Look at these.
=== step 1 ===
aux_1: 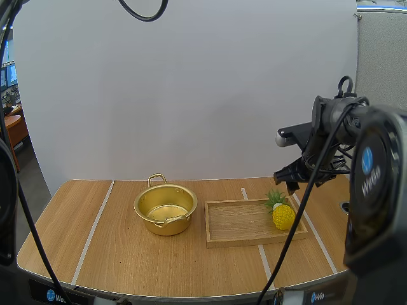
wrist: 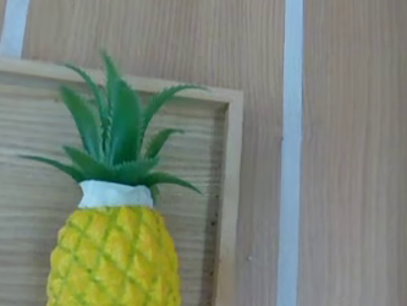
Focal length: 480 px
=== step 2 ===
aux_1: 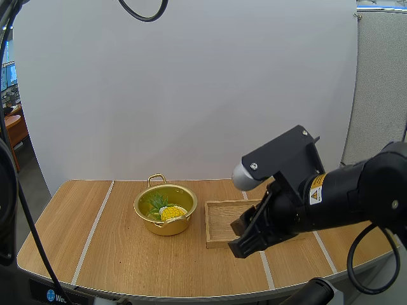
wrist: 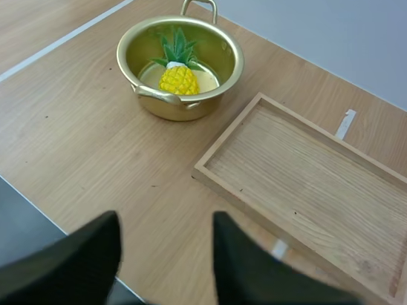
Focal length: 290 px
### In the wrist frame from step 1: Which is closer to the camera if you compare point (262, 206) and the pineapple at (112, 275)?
the pineapple at (112, 275)

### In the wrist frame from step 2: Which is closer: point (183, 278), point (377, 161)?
point (183, 278)

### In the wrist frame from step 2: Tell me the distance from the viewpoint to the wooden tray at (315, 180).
36.8 cm

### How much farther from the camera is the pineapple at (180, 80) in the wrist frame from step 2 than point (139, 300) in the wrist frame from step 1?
17.8 cm

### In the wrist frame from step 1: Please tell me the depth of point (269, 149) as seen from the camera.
28.1 cm

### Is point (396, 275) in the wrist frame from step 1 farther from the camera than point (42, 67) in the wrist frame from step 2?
no

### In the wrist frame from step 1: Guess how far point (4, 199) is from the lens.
24.6 cm

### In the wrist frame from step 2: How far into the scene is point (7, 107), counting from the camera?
38.2 cm

